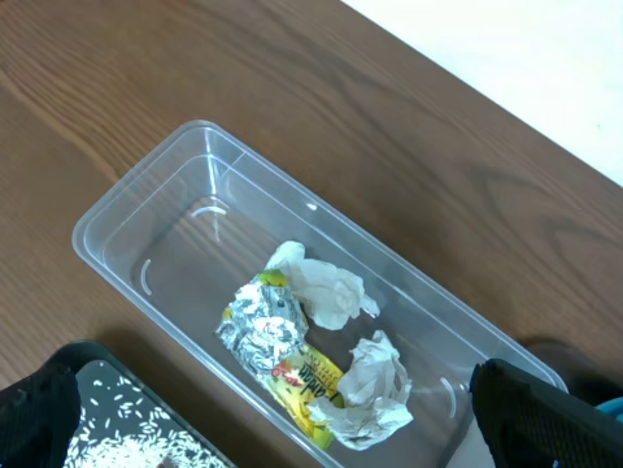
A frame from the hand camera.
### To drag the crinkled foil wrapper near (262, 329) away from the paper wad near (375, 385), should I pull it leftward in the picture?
yes

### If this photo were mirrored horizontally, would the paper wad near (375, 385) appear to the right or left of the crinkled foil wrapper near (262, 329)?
left

